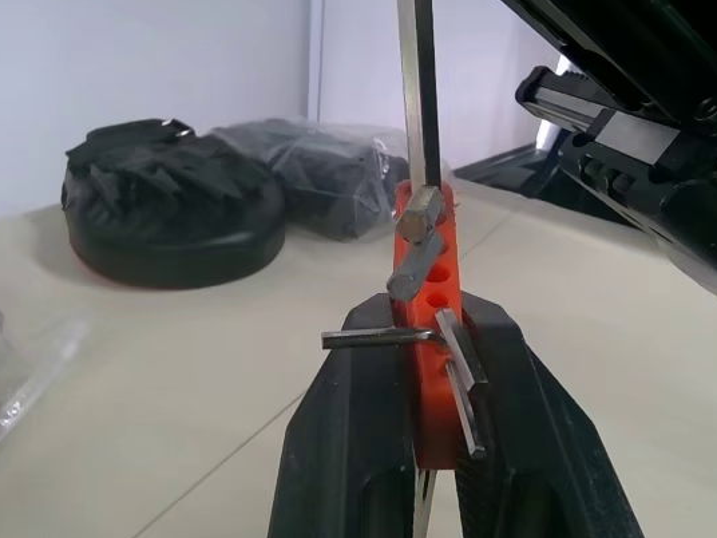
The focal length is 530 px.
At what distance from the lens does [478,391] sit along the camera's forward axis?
6.7 cm

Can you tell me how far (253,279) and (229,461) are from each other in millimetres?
203

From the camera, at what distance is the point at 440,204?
0.083m

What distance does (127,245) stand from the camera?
1.367 feet

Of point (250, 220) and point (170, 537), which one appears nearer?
point (170, 537)

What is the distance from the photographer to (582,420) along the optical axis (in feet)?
0.211

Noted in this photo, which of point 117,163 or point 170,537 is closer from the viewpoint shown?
point 170,537

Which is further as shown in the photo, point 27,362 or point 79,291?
point 79,291

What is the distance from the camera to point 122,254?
1.386 ft

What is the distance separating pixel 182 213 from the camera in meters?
0.434

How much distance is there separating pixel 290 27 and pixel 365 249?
53.9 centimetres

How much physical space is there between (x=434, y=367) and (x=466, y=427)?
1.1 centimetres

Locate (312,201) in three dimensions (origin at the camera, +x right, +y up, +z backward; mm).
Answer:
(-46, 67, -530)

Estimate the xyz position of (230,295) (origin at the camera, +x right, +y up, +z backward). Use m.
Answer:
(-0.106, -0.022, -0.442)

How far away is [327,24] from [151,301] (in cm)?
70.7

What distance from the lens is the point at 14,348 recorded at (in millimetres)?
324

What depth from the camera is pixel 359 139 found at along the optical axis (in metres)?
0.524
